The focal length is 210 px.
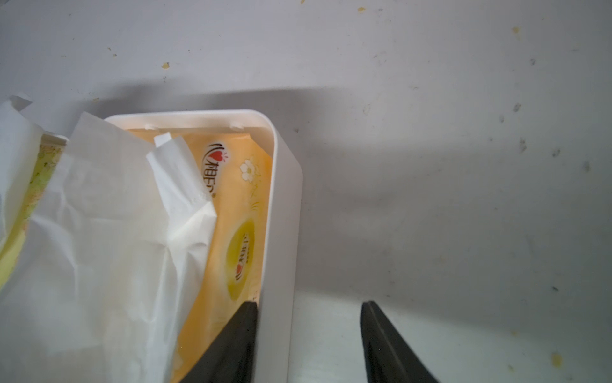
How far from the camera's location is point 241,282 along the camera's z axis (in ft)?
0.365

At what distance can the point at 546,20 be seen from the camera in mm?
151

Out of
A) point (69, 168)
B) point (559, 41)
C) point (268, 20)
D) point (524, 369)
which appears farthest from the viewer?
point (268, 20)

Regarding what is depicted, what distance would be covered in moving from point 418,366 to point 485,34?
8.16 inches

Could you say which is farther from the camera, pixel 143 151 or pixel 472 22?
pixel 472 22

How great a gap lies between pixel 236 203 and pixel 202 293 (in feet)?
0.138

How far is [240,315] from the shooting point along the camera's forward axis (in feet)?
0.270

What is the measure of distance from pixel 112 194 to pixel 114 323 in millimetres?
57

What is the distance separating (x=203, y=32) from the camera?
214 millimetres

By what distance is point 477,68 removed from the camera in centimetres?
15.4

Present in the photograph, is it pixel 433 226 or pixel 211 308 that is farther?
pixel 433 226

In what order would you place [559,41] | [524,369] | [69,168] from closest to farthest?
[69,168]
[524,369]
[559,41]

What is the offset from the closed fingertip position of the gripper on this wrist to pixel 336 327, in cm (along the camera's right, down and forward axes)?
(1.8, 3.2, 4.2)

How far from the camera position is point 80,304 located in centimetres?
9.3

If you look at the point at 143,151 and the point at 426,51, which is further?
the point at 426,51

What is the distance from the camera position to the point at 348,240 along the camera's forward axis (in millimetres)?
147

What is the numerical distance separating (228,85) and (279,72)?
0.160 ft

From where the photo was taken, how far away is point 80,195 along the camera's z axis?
93 millimetres

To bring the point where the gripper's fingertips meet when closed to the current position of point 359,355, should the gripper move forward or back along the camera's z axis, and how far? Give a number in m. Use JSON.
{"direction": "forward", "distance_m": 0.036}

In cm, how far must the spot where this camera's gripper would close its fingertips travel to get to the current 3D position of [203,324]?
4.9

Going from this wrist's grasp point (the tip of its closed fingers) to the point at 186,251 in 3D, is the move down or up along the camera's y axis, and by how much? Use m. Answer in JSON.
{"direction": "up", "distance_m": 0.023}

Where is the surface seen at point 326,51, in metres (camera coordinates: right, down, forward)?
(0.017, -0.109, 0.181)

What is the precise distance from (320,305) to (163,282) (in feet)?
0.303

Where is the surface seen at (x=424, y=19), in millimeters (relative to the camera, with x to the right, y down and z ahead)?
(93, -126, 170)

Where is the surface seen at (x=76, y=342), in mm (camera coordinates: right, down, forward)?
(-98, 61, 91)

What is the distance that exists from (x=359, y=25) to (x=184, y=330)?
22.9 cm

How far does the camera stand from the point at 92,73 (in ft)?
0.768
